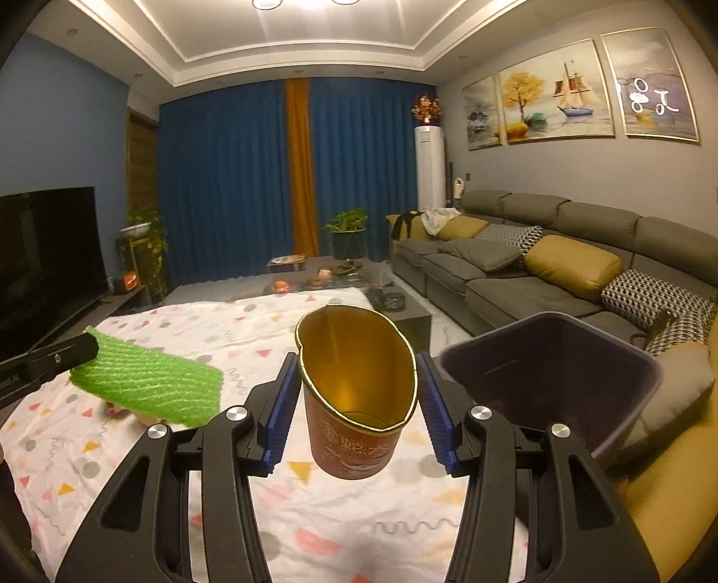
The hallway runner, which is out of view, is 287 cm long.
> the grey sofa near <518, 277> vs pixel <449, 442>, which is further away
the grey sofa near <518, 277>
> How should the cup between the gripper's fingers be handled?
Gently, to avoid crushing it further.
> How far into the scene is pixel <202, 257>, counting from the camera? (Unit: m)
3.04 meters
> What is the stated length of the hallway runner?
287 cm
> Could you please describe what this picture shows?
A two-fingered gripper holds a red cup with a golden interior above a patterned cloth in a living room furnished with a sofa, a television and blue curtains.
> From the viewpoint of this shot, is the dark purple bin near <554, 377> under 0.6 meters away? Reply YES or NO.
YES
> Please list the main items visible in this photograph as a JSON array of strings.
["paper cup", "robotic gripper", "green textured sheet", "dark bin", "patterned cloth", "sofa", "cushions", "television", "curtains", "potted plants", "coffee table", "framed pictures", "ceiling light"]
